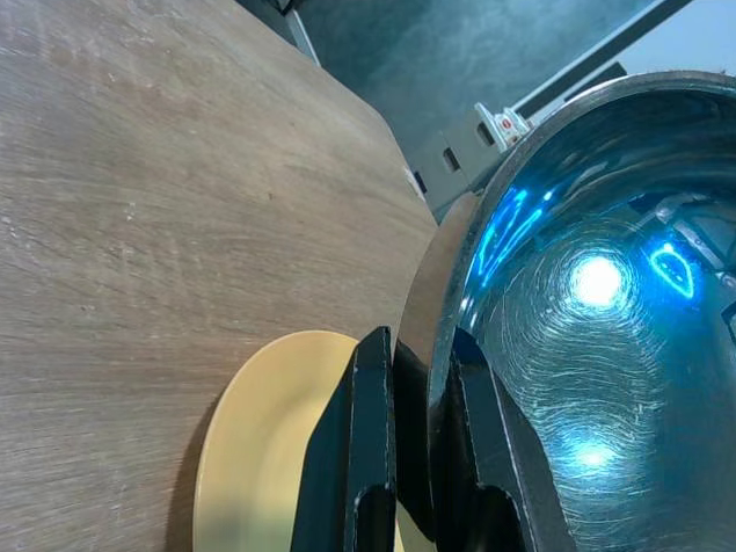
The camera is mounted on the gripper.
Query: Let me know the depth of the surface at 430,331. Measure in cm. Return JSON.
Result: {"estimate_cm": 7.9}
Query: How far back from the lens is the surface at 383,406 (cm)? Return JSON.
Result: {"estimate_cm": 7.3}
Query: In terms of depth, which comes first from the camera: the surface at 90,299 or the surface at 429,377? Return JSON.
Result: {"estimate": "surface at 429,377"}
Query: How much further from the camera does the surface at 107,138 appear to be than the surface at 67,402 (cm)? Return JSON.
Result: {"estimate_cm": 7.9}
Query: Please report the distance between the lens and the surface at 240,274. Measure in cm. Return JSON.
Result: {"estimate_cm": 26.6}
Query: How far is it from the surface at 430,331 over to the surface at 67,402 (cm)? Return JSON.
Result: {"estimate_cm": 14.3}
